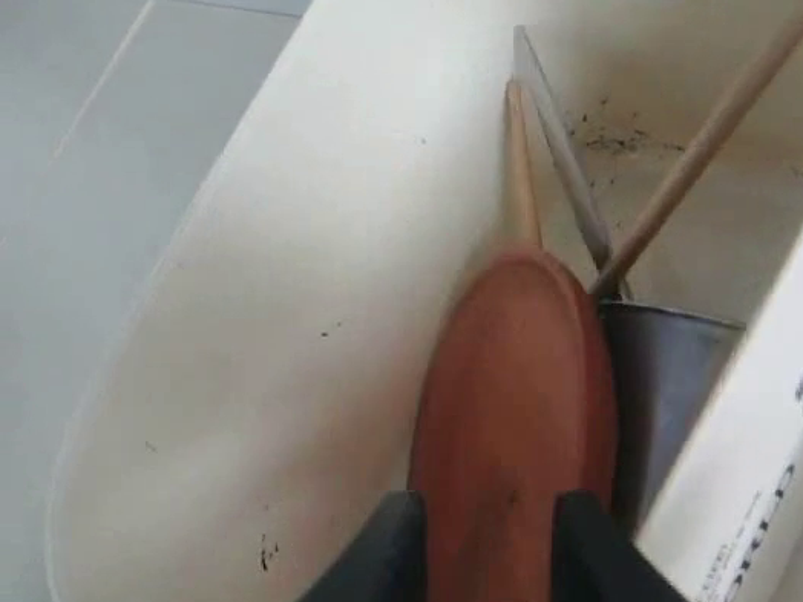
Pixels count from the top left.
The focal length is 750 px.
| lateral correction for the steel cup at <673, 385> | 51 mm to the right |
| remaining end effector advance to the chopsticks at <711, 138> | 193 mm |
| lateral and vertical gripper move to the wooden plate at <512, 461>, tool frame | 8 mm to the right, 44 mm down |
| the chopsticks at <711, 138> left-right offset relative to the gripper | 86 mm to the right |
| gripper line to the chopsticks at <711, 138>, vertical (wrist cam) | 44 mm up |
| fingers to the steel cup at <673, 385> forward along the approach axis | 89 mm |
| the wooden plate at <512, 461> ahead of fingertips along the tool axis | 104 mm |
